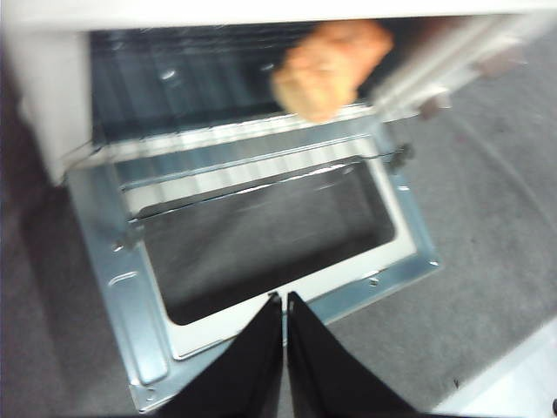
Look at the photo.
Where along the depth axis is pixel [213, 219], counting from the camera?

Approximately 340 millimeters.

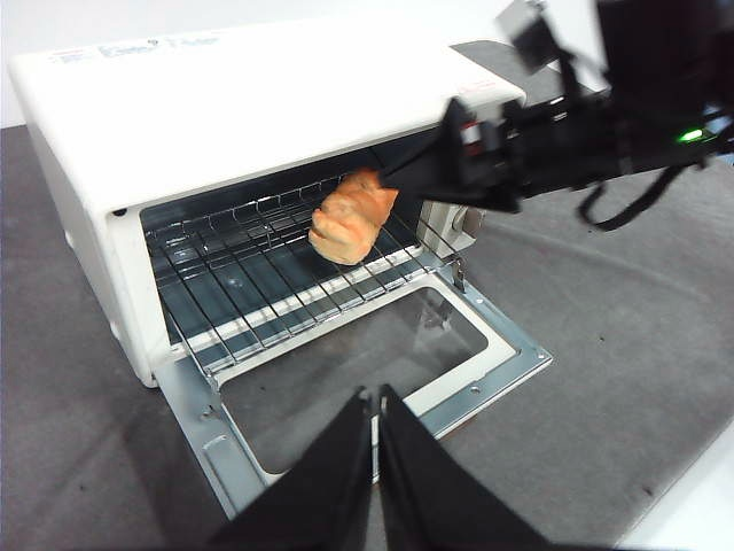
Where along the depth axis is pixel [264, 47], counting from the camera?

Approximately 434 millimeters.

